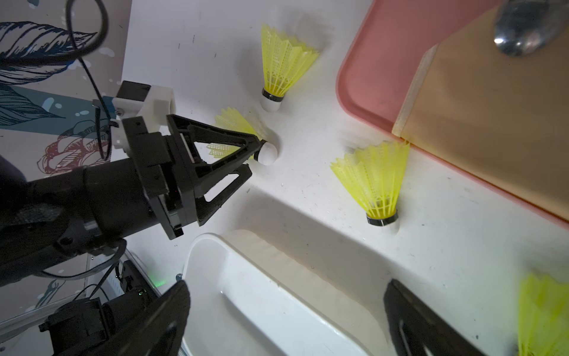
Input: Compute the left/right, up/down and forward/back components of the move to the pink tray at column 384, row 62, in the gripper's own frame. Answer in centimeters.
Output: 9 right, 9 up, 15 forward
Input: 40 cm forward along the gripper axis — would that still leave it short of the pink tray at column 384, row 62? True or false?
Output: False.
